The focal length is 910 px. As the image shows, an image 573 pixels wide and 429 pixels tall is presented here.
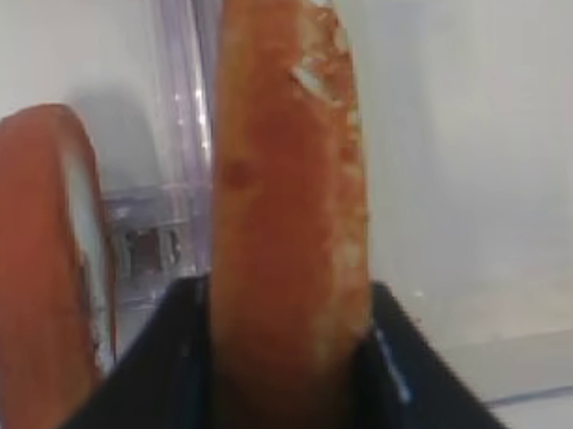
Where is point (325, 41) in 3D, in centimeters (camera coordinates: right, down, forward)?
(0.5, -2.0, 10.6)

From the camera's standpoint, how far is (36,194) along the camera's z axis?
0.18 meters

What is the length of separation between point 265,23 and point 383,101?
169 millimetres

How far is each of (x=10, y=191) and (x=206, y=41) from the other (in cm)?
10.3

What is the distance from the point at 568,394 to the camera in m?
0.29

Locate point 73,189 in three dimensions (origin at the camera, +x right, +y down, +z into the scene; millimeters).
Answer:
(-44, -5, 191)

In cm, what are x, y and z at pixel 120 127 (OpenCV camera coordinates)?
(-4.8, -2.5, 26.5)

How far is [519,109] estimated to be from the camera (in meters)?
0.28

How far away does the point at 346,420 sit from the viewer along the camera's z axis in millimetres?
99

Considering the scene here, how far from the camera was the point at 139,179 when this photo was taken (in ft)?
0.88

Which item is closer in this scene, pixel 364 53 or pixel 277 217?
pixel 277 217

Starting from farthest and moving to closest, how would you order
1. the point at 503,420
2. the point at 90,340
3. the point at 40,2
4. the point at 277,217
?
the point at 503,420 → the point at 40,2 → the point at 90,340 → the point at 277,217

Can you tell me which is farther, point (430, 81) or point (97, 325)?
point (430, 81)

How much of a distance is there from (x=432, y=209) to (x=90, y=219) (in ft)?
0.37

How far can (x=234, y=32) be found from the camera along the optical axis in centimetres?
11.0

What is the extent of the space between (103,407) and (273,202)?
0.03 m

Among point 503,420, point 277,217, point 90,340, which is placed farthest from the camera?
point 503,420

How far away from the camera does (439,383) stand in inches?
3.62

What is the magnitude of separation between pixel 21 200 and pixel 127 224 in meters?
0.09

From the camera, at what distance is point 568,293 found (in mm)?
291

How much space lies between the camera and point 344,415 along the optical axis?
98mm
